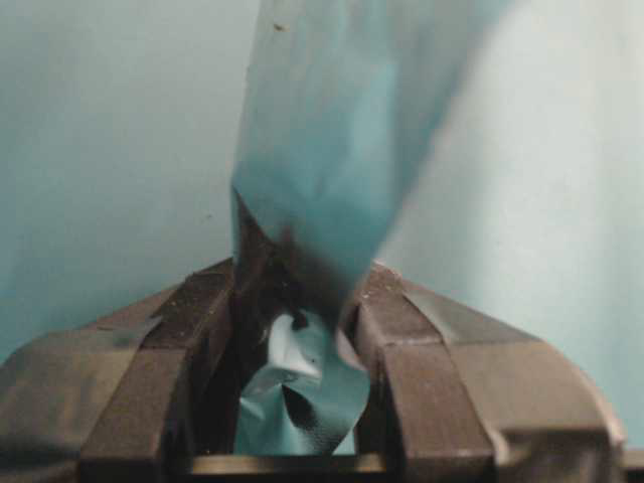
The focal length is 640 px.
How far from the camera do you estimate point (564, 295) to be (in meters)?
0.201

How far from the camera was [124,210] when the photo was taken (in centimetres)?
18.5

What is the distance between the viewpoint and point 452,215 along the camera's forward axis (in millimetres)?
206

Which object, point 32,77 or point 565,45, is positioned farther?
point 565,45

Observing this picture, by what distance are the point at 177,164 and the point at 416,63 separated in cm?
9.2

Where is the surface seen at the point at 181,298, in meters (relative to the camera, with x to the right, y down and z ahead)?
(-0.022, 0.010, 0.108)

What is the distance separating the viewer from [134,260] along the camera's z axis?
0.180 meters

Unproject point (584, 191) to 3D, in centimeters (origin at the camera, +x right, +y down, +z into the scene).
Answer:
(9.4, -1.6, 22.0)

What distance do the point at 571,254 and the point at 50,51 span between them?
0.180m

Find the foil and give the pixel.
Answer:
(322, 151)

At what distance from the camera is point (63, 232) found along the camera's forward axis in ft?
0.588

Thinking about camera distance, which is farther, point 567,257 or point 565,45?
point 565,45

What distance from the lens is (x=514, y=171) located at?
0.715ft

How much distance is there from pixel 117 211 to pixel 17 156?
0.034 m

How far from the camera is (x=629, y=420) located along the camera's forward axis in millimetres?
186

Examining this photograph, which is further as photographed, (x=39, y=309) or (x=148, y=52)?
(x=148, y=52)

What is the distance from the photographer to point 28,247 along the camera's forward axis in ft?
0.577

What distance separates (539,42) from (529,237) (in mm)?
88
